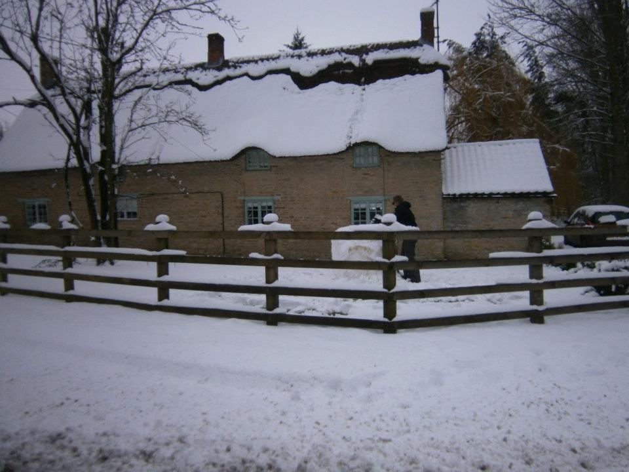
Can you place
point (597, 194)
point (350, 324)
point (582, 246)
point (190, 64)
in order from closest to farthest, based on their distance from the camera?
1. point (350, 324)
2. point (582, 246)
3. point (190, 64)
4. point (597, 194)

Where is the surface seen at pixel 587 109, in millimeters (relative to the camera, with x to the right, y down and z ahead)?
(11277, -5239, 15633)

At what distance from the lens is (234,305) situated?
505 centimetres

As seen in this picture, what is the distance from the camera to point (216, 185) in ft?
50.6

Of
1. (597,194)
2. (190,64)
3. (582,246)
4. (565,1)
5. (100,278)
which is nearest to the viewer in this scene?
(100,278)

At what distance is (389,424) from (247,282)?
275 centimetres

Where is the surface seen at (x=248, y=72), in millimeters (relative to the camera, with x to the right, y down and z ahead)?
(-3051, -7576, 17531)

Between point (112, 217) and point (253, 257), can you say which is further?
point (112, 217)

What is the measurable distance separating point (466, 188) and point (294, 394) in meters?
12.7

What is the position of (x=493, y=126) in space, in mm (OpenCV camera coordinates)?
(11102, -6799, 23438)

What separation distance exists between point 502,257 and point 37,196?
19.9 m

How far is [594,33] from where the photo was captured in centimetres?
1455

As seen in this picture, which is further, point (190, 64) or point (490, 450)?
point (190, 64)

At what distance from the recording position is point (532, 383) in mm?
3254

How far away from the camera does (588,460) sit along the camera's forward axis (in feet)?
7.76

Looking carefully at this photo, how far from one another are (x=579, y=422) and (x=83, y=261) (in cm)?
1452

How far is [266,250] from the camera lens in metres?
4.86

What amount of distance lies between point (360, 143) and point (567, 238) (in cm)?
899

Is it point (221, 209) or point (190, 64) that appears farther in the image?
point (190, 64)

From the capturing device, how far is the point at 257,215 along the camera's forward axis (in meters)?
15.3

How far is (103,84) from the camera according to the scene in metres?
11.9

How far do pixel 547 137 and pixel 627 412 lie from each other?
85.7 ft

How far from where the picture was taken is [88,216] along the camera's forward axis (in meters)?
16.6
